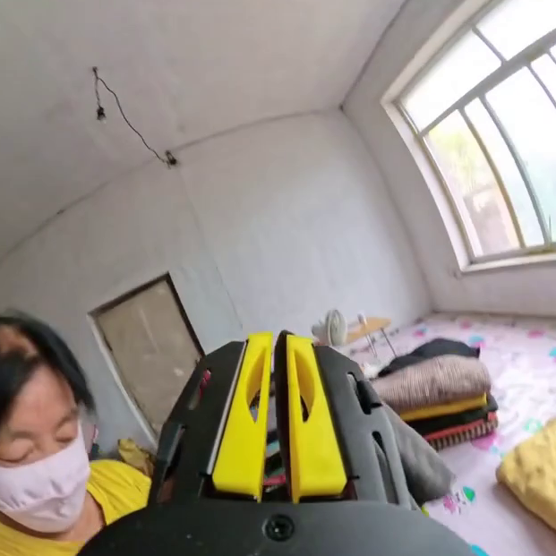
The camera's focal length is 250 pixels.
For this image, determine the depth of the surface at (202, 169). -> 3.01 m
does the surface at (280, 193) exceed 7 m in distance from the camera -> no
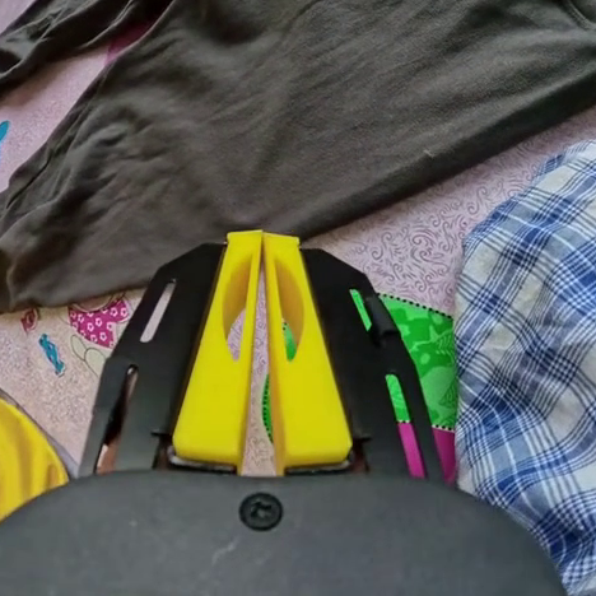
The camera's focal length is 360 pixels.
For this image, determine the depth of the surface at (171, 494). -> 0.05 m
does the surface at (506, 80) exceed 0.3 m in distance from the camera -> no
